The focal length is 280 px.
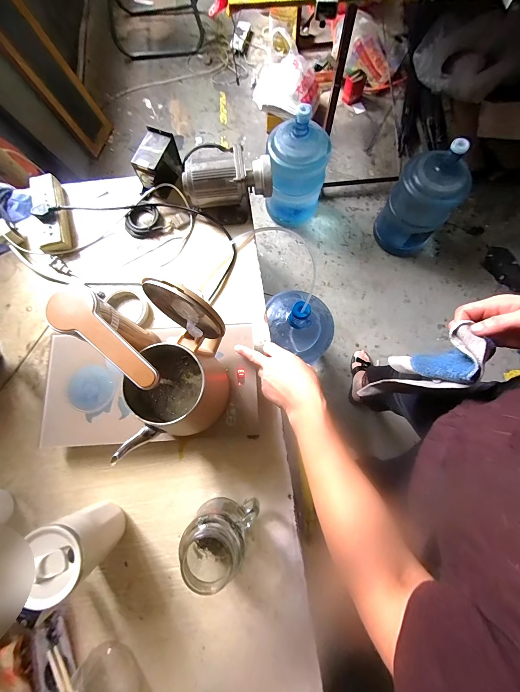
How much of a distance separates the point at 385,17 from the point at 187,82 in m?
1.12

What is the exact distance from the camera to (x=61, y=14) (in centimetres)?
140.9

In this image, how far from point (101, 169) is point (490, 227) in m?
2.01

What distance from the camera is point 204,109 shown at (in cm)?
159.8

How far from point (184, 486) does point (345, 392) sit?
2.934 ft

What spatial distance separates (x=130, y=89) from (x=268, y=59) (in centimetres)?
81.0

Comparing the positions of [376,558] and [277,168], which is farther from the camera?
[277,168]

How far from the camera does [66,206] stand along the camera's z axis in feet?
1.90

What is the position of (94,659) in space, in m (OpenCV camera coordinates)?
(-0.254, 0.480, 0.427)

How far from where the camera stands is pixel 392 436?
3.702 ft

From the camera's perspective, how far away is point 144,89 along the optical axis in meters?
1.61

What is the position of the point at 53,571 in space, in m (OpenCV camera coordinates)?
(-0.253, 0.277, 0.342)

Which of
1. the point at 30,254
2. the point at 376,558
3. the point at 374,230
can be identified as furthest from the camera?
the point at 374,230

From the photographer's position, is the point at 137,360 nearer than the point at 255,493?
Yes

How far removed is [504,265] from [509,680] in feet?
5.47

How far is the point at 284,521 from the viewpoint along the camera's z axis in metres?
0.48

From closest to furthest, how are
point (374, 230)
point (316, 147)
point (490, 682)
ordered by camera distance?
point (490, 682) → point (316, 147) → point (374, 230)

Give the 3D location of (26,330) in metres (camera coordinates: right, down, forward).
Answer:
(-0.462, -0.031, 0.551)

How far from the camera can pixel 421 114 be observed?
149.5 centimetres

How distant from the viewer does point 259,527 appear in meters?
0.48

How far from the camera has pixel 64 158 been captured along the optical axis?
130.4cm

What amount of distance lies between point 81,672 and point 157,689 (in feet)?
0.39

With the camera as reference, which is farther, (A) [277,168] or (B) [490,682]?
(A) [277,168]
